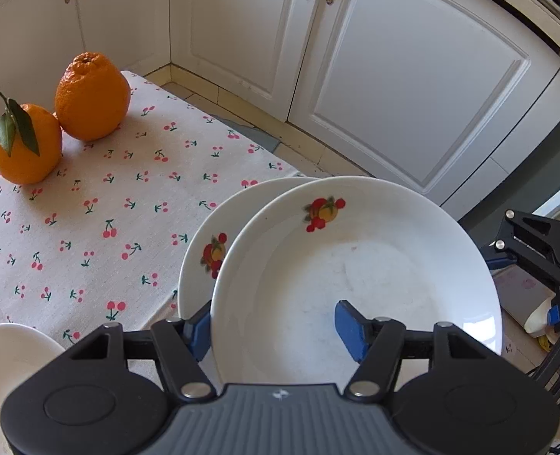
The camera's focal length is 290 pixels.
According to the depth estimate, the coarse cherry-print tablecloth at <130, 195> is 221 mm from the camera.
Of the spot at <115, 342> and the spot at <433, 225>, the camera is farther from the spot at <433, 225>.
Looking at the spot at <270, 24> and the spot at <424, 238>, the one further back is the spot at <270, 24>.
